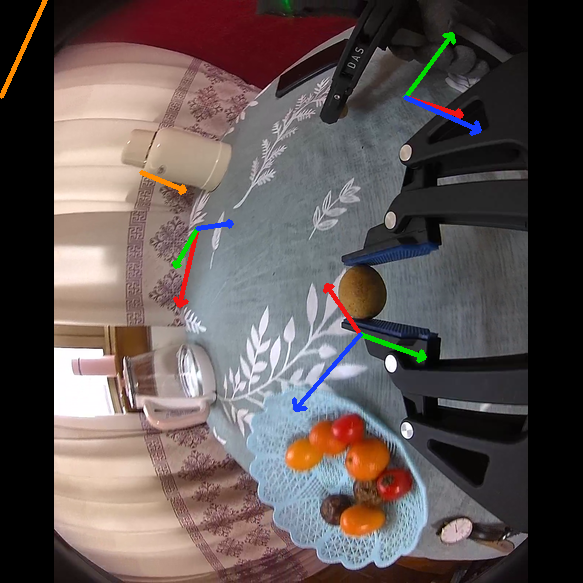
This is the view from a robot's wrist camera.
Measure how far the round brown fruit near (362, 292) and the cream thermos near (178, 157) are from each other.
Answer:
Taking depth into account, the round brown fruit near (362, 292) and the cream thermos near (178, 157) are 46 cm apart.
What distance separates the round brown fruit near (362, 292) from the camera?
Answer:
From the lens, the round brown fruit near (362, 292) is about 11 cm away.
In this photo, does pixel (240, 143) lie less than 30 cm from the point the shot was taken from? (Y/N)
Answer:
N
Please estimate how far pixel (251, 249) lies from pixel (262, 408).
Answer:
The vector from pixel (251, 249) to pixel (262, 408) has a length of 23 cm.
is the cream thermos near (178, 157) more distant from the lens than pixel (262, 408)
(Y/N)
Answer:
Y
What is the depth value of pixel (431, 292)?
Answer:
Relative to the camera, pixel (431, 292) sits at a depth of 14 cm.
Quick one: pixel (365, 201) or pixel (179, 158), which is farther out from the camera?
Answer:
Between pixel (179, 158) and pixel (365, 201), the more distant from the lens is pixel (179, 158).
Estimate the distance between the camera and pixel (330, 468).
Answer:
Judging by eye, pixel (330, 468) is 19 cm from the camera.
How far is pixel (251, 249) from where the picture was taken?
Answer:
Measured from the camera, pixel (251, 249) is 32 cm away.
